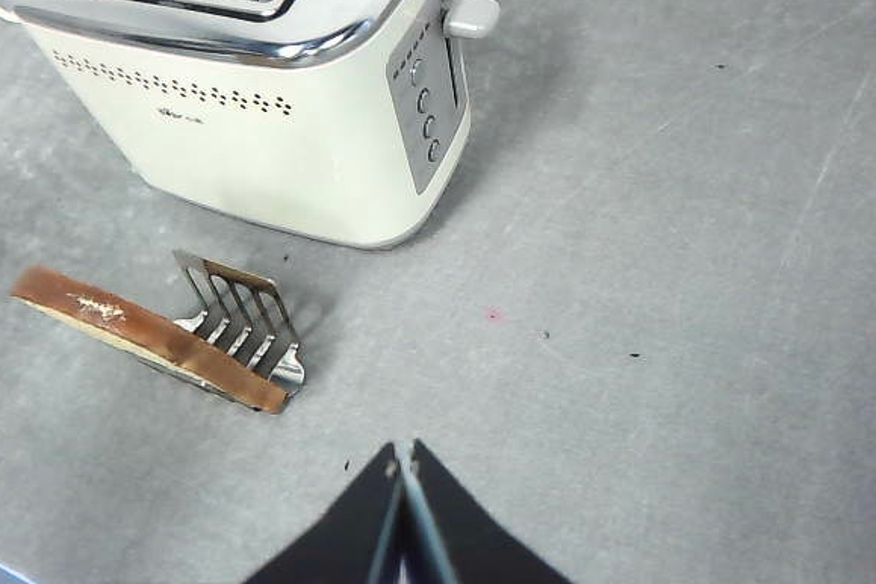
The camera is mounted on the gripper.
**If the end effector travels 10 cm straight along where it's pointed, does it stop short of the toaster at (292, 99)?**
yes

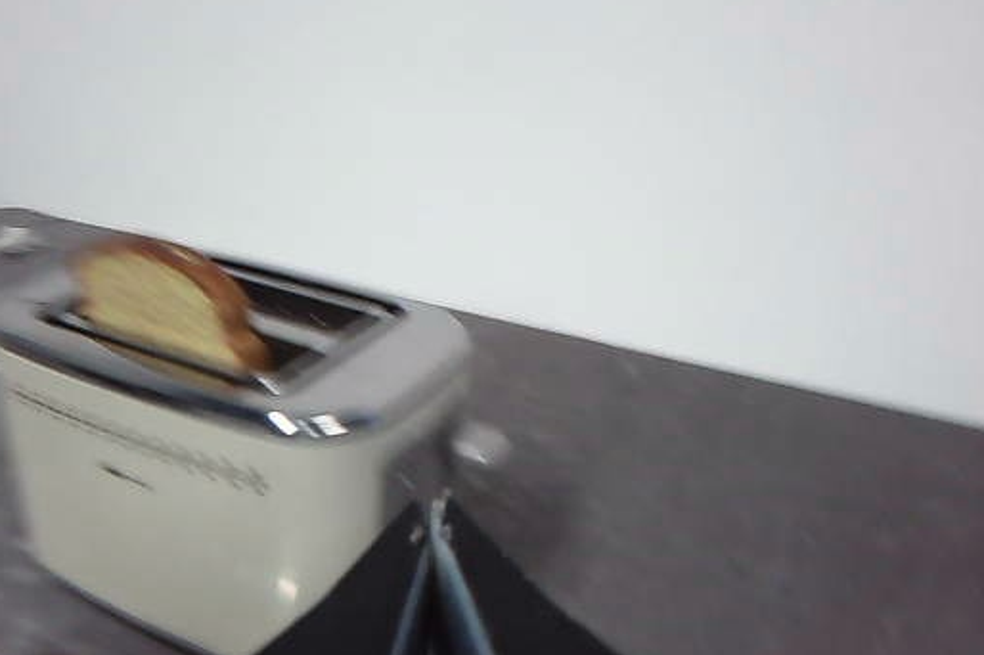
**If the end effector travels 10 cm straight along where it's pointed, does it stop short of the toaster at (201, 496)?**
yes

